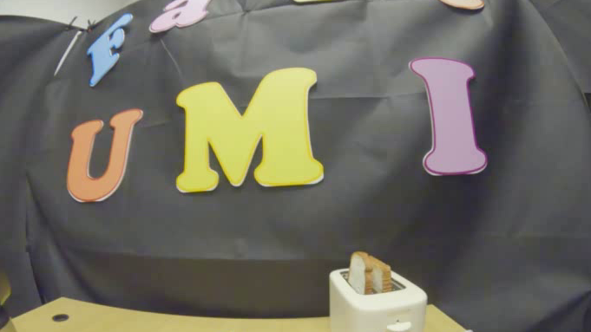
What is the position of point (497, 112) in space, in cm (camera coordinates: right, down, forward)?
(46.7, -18.2, 55.5)

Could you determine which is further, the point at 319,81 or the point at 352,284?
the point at 319,81

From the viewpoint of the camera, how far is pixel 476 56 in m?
0.579

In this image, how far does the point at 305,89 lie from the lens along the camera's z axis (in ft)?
2.117

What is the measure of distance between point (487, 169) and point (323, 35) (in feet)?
1.768

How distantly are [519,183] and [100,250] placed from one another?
1056 mm

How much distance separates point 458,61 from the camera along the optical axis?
0.589 m

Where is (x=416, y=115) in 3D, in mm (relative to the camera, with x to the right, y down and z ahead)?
(261, -139, 590)

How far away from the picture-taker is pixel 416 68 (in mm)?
610

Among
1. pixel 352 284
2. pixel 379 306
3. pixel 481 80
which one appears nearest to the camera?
pixel 379 306

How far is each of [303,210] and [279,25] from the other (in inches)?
22.38

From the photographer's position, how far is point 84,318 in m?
0.498

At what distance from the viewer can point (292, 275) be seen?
57.1 centimetres

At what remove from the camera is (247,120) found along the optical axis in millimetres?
643

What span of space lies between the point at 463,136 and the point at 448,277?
1.204 ft

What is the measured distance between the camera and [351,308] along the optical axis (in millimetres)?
332

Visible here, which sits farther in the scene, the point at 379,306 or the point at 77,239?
the point at 77,239

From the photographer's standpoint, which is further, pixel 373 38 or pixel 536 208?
pixel 373 38

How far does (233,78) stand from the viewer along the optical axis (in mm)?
674

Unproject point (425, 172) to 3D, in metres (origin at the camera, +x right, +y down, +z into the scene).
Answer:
(0.275, 0.002, 0.571)

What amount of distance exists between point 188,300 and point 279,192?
36.7 centimetres

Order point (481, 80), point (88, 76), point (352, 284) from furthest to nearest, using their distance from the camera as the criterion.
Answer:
1. point (88, 76)
2. point (481, 80)
3. point (352, 284)

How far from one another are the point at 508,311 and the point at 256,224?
0.648m
